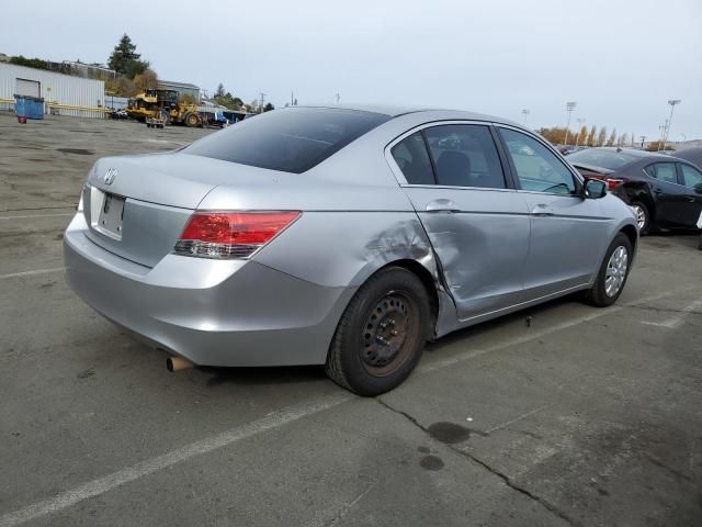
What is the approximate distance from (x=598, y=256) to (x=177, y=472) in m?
4.02

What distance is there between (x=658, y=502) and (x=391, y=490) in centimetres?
120

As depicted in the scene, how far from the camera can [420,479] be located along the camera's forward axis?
107 inches

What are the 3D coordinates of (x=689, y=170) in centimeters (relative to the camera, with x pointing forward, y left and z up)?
(1084, -612, 168)

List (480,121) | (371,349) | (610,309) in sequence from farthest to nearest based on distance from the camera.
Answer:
1. (610,309)
2. (480,121)
3. (371,349)

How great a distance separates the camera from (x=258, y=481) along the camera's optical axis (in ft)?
8.66

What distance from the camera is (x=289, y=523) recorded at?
2.38 m

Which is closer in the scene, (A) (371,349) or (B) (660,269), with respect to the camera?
(A) (371,349)

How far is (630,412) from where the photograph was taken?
3547 mm

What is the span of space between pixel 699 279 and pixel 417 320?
5.50 m

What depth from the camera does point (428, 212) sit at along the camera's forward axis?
11.4ft

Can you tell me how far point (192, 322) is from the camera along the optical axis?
2754 mm

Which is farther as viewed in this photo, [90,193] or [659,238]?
[659,238]

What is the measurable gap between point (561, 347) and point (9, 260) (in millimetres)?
5181

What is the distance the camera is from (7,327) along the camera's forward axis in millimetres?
4164

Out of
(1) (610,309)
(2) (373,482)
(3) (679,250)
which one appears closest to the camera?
(2) (373,482)

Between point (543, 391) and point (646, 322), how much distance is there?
219cm

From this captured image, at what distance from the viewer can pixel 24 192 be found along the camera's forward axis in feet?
33.0

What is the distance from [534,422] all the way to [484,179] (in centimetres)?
160

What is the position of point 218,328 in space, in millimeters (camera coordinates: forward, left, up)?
(2766, 610, -301)

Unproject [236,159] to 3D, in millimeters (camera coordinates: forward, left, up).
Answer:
(3398, 650, 588)

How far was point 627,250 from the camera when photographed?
19.0ft

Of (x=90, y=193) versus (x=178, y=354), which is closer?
(x=178, y=354)
